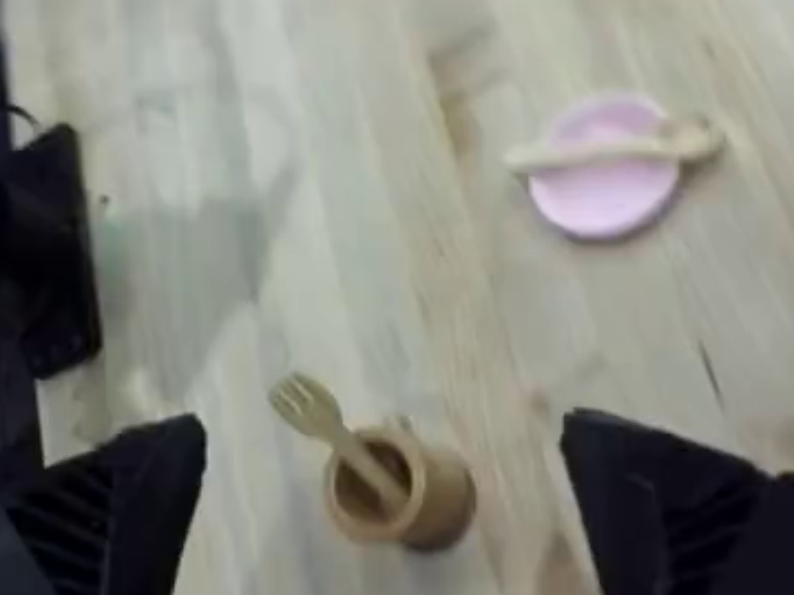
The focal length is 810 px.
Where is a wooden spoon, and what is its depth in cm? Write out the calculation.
Pixel: (686, 142)
Edges: (505, 162), (722, 135)
Apparent size = √((722 - 505)² + (162 - 135)²) = 219 px
Actual size ≈ 10.9 cm
Distance = focal length · actual size / apparent size = 810 · 10.9 / 219 = 40.3 cm
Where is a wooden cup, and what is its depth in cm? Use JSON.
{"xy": [425, 525], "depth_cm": 40.2}
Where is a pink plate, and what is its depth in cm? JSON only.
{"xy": [607, 197], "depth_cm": 42.8}
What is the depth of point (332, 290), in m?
0.503
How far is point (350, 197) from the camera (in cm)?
51.0
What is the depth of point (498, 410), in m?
0.439
